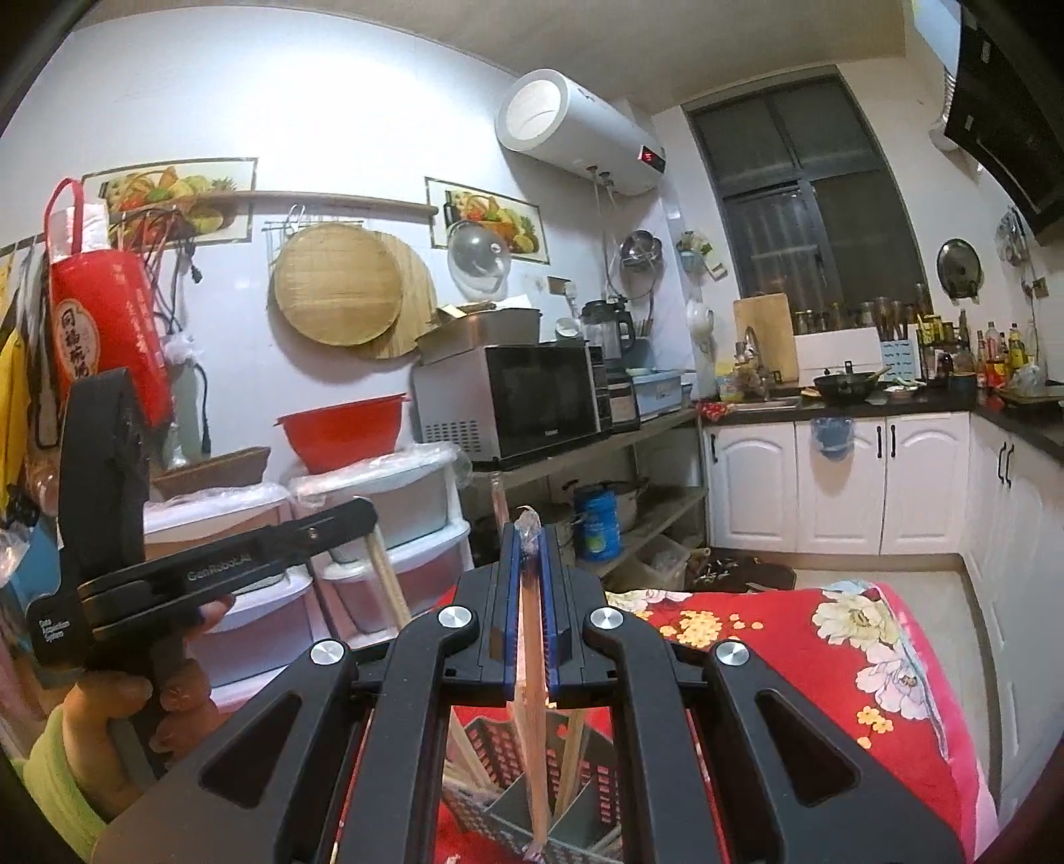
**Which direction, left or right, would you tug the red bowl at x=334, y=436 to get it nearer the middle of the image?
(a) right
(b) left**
(a)

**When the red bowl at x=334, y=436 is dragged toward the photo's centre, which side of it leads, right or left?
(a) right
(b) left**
(a)

